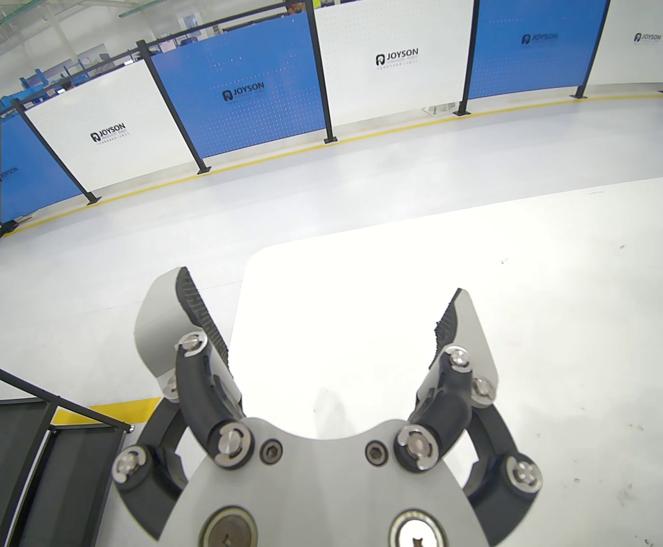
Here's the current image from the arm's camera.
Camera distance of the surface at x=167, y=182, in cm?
I'd estimate 270.4 centimetres.
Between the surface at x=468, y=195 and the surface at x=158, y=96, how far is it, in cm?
Straight line: 273.7 centimetres.
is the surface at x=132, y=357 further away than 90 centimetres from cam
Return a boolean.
True
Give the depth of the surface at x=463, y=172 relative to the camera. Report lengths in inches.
About 70.5 inches.
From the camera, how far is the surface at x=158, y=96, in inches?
About 83.5 inches.
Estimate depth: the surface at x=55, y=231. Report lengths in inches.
Roughly 97.2 inches from the viewpoint.
